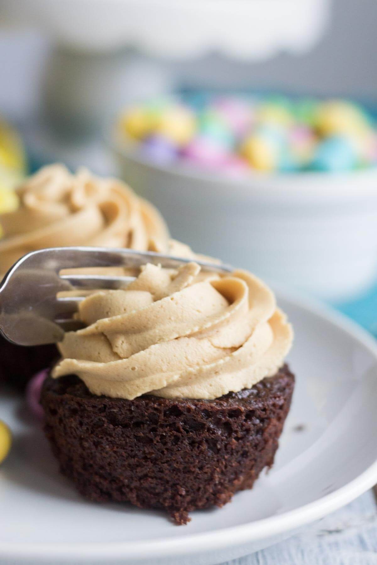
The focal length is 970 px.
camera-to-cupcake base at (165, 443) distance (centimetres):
23.2
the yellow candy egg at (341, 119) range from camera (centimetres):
45.0
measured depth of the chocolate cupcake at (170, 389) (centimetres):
23.1
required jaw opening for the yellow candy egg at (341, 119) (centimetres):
1.6
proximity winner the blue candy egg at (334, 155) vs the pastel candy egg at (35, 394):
pastel candy egg
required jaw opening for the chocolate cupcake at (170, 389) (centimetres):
6.6
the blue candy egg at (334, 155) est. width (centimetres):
1.7
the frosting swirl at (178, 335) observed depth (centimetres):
23.4
